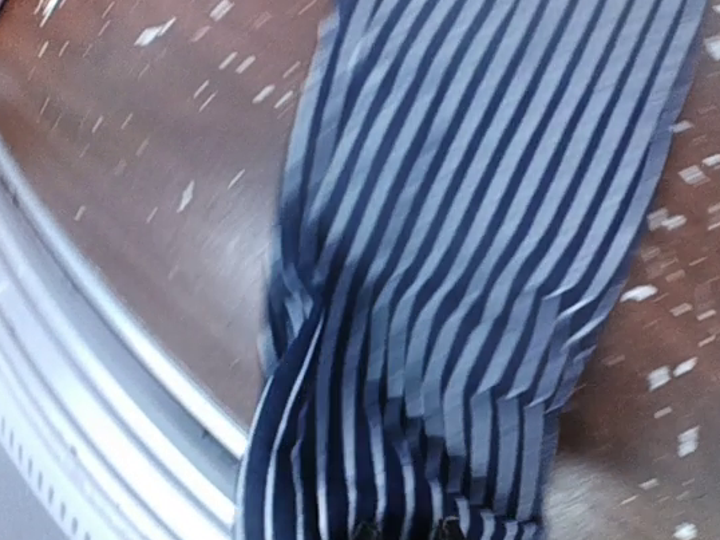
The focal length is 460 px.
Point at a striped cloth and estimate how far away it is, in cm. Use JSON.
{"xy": [479, 145], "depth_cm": 11.3}
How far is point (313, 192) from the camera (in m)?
0.12
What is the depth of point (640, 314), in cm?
10.8
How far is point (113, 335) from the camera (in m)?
0.16
